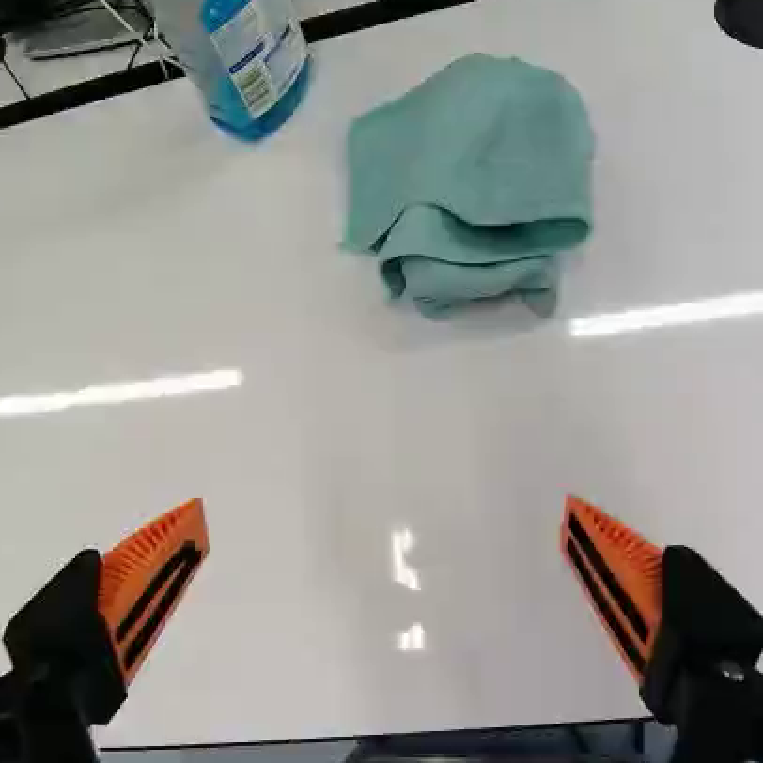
Q: I'd like the distance from the camera to the green cloth towel at pixel (467, 168). Reply in plain English.
A: Seen from the camera, the green cloth towel at pixel (467, 168) lies at a depth of 30.9 cm.
Q: Is the width of the green cloth towel at pixel (467, 168) above 40 cm? Answer yes or no.
A: No.
